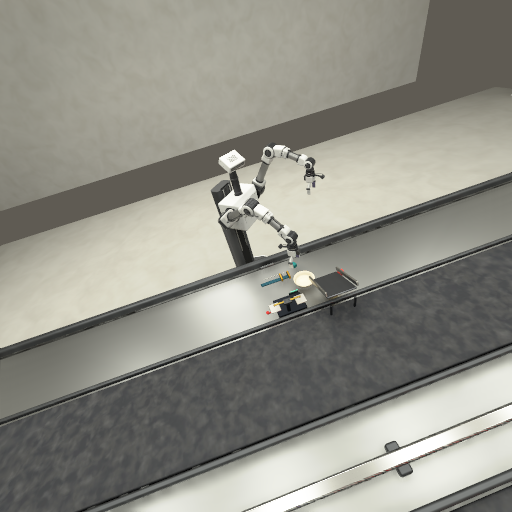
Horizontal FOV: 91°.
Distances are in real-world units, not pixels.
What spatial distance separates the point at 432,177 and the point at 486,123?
221.6 cm

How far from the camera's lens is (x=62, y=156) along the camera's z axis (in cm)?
638.4

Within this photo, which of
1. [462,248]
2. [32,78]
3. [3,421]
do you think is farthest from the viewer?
[32,78]

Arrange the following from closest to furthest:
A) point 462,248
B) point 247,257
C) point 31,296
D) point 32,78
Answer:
point 462,248 → point 247,257 → point 31,296 → point 32,78

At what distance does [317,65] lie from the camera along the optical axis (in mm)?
6602

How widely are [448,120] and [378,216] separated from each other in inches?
139.60

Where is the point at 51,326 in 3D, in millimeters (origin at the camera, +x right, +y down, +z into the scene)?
(-2506, 864, 3091)

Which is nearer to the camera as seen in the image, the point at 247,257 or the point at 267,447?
the point at 267,447

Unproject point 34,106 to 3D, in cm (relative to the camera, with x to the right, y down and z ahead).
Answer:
(-498.3, -336.4, 567.5)

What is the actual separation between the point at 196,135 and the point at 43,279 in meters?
4.995

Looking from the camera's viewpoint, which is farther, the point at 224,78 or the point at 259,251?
the point at 224,78

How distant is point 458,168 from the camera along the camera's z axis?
3729 mm

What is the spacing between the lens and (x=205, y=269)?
326.4 centimetres

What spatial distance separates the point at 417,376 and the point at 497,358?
1.238ft

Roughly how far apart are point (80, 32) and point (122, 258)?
5.044 m

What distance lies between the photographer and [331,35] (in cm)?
628.5

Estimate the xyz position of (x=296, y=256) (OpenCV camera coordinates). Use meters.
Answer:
(0.279, 0.003, 1.739)

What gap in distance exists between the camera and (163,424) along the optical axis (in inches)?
45.53

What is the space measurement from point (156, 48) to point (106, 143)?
2.516m

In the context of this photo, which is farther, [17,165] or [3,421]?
[17,165]

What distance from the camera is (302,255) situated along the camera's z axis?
72.72 inches

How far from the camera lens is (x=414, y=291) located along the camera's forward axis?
4.542ft

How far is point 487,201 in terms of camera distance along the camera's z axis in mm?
1853
